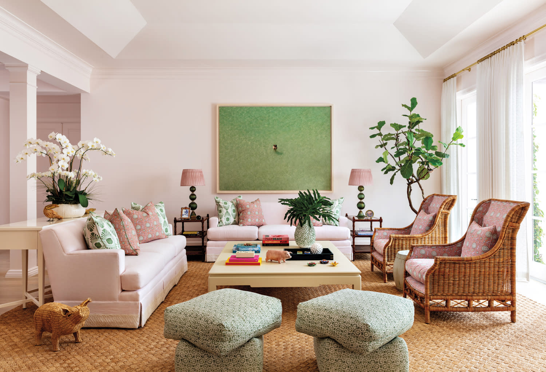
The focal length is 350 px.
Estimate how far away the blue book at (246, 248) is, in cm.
355.6
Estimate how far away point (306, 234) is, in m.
3.65
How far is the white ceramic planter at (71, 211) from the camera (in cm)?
345.9
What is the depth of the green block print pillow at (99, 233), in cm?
297.9
